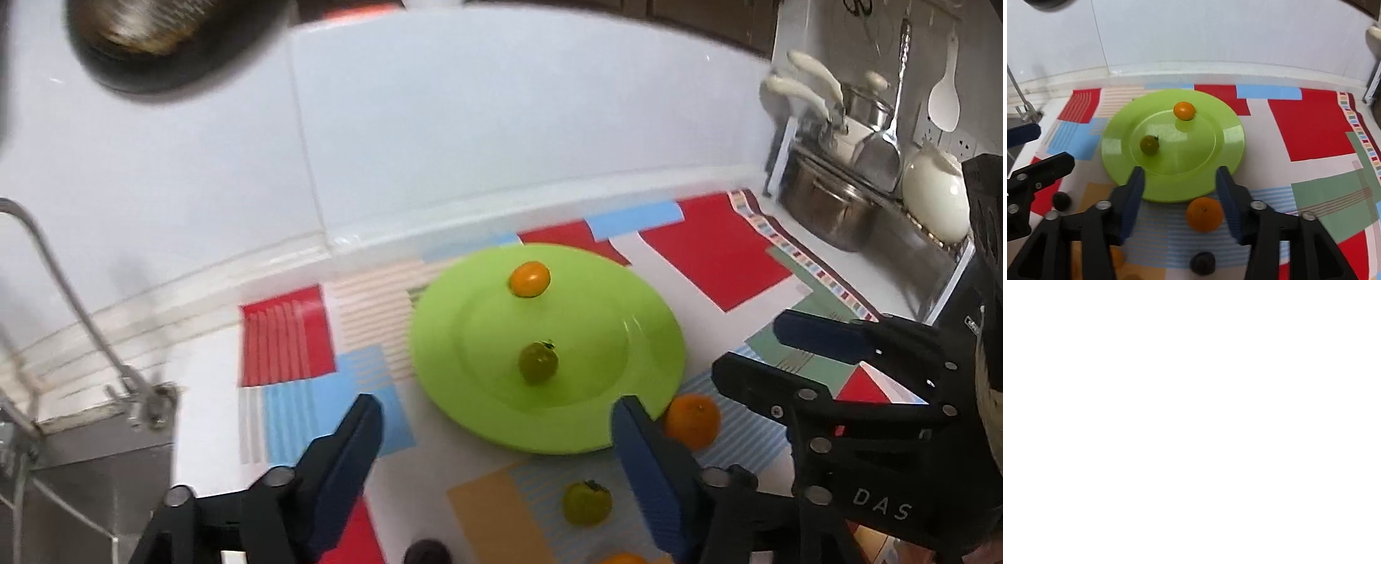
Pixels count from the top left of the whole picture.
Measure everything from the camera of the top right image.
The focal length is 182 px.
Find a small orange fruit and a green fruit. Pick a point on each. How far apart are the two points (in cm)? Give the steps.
Small orange fruit: pixel (1183, 111), depth ≈ 29.5 cm
Green fruit: pixel (1148, 145), depth ≈ 25.0 cm
Offset across the image ≈ 7.1 cm
Depth offset = 29.5 − 25.0 = 4.5 cm
Distance = √(offset across the image² + depth offset²) = √(7.1² + 4.5²) = 8.4 cm
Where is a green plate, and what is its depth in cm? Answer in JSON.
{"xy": [1230, 137], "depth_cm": 26.0}
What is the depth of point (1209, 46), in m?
0.323
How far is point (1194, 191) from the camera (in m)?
0.202
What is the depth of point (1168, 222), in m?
0.191
